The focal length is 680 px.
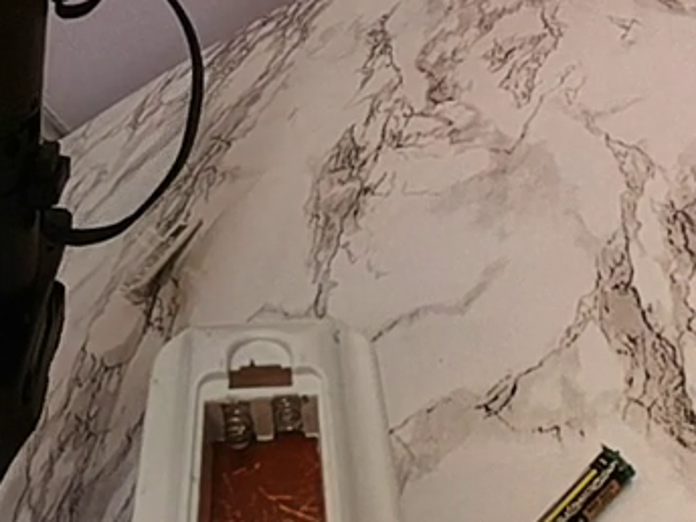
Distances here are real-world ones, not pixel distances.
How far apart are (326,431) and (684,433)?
0.292 ft

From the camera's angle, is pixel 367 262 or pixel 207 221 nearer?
pixel 367 262

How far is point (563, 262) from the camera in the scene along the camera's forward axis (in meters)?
0.21

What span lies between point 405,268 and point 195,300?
114 mm

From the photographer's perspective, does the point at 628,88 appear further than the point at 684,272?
Yes

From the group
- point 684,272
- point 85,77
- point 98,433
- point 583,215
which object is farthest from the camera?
point 85,77

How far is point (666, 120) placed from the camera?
22.8 cm

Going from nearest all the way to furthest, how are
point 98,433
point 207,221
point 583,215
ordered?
1. point 583,215
2. point 98,433
3. point 207,221

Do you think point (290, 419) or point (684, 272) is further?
point (684, 272)

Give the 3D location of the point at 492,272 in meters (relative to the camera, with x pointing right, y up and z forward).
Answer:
(0.047, -0.003, 0.221)

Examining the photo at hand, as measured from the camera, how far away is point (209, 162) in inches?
16.83

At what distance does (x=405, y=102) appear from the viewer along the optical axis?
1.114 ft

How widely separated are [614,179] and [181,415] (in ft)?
0.55

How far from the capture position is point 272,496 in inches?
4.62

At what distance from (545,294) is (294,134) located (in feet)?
0.72

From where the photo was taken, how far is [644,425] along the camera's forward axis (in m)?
0.15

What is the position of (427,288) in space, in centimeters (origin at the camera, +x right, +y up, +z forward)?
(2.7, -0.9, 23.2)

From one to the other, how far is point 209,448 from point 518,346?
104 mm

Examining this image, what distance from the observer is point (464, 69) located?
0.33 meters

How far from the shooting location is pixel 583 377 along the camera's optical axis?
0.17 m

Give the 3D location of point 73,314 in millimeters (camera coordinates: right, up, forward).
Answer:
(-162, -29, 382)

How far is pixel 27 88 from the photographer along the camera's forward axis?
155 mm

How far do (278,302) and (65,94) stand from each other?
64.7 cm
